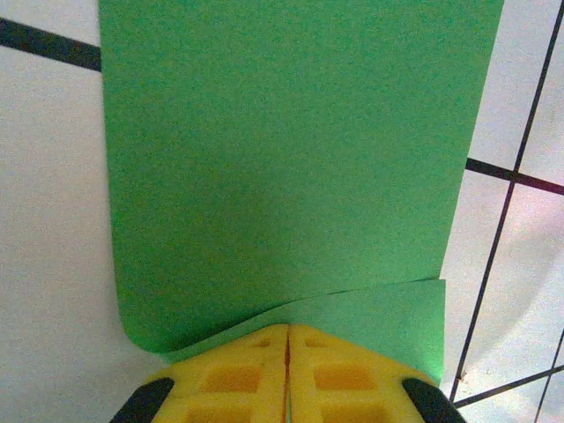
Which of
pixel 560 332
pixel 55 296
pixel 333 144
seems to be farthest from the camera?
pixel 560 332

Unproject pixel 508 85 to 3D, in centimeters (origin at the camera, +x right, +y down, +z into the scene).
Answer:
(7.9, -4.4, 11.9)

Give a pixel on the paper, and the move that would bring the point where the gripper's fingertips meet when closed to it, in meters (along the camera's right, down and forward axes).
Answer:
(282, 159), offset (-0.001, -0.047, -0.014)

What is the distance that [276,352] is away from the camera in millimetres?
74

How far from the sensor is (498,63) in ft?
0.373

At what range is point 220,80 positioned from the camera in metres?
0.069

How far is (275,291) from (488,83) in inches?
3.81

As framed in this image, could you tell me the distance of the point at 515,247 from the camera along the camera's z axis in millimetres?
146

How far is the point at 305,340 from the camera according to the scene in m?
0.080

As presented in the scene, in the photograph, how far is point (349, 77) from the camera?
84mm

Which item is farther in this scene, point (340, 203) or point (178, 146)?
point (340, 203)

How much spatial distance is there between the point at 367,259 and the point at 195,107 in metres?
0.063

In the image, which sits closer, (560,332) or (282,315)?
(282,315)

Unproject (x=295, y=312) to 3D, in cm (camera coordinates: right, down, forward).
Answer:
(0.4, 2.6, 9.1)

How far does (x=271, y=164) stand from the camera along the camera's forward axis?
0.079 m

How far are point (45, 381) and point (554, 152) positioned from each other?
0.619 ft

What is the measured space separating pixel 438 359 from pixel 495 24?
0.116 meters

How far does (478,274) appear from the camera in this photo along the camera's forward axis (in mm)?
136
